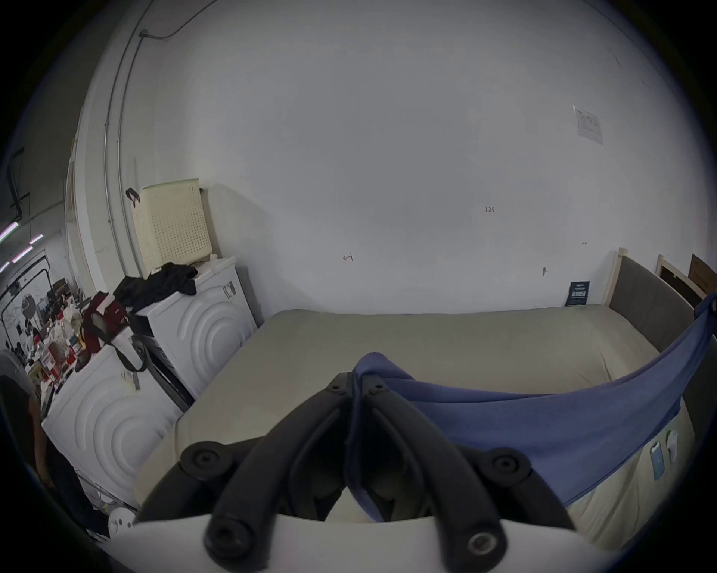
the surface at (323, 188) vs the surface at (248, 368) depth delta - 0.15 metres.
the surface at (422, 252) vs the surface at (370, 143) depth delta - 0.15 metres.
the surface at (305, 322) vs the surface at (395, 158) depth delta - 0.24 metres.
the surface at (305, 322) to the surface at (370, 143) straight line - 0.85 metres.
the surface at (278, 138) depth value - 0.78 metres.
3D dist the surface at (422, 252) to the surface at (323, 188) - 0.52 metres.
